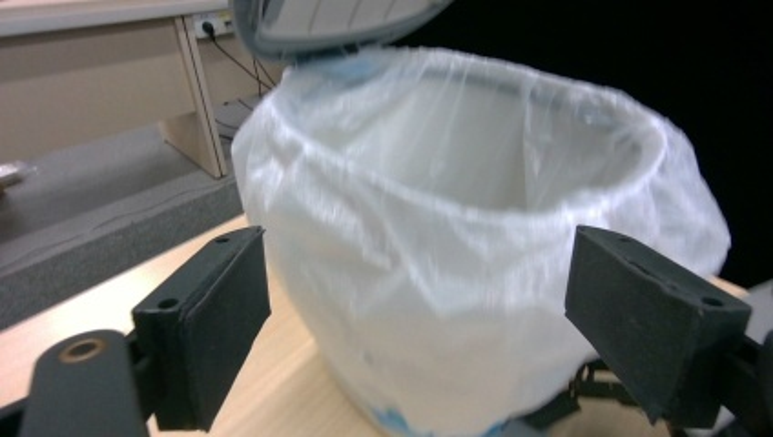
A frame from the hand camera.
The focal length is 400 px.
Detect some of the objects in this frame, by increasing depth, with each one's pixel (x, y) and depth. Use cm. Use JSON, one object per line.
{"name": "white trash bin", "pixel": [420, 210], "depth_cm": 15.2}
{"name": "wooden desk", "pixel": [285, 388], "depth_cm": 34.2}
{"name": "wooden desk", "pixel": [73, 71], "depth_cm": 119.4}
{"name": "power outlet", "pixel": [221, 20], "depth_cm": 143.6}

